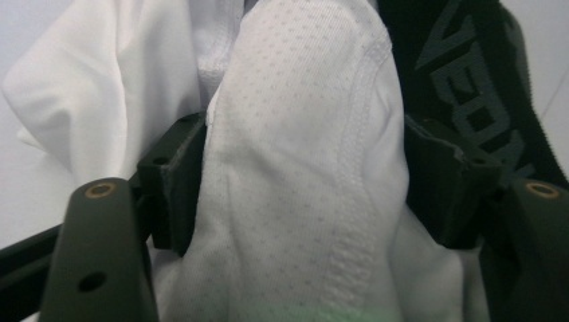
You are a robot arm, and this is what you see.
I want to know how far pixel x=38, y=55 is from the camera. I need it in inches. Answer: 3.4 in.
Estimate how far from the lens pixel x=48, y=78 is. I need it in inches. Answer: 3.3 in.
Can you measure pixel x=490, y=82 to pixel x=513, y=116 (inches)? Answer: 0.5 in.
